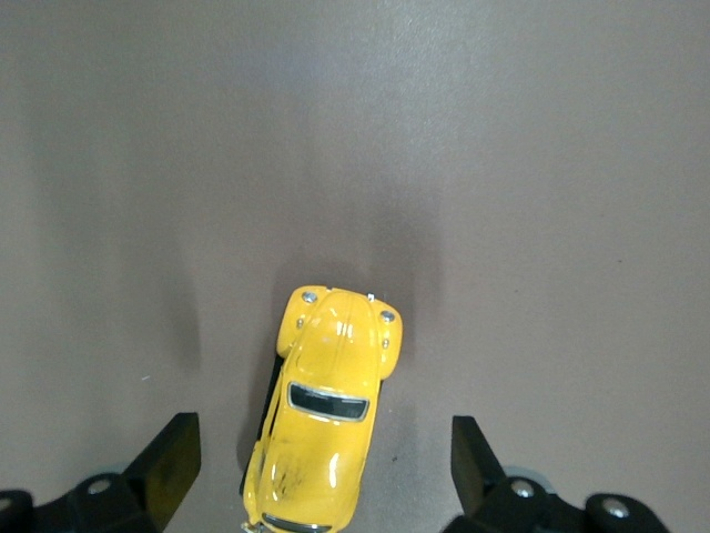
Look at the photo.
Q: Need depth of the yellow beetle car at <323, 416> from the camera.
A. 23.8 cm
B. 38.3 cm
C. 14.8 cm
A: C
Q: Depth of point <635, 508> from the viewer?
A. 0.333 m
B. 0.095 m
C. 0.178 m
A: B
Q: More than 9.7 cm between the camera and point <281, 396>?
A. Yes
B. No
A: A
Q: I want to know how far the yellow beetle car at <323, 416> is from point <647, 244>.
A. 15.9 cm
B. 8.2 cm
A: A
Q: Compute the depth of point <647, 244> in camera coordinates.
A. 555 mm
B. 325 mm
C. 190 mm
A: C
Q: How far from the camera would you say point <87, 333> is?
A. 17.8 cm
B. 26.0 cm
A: A
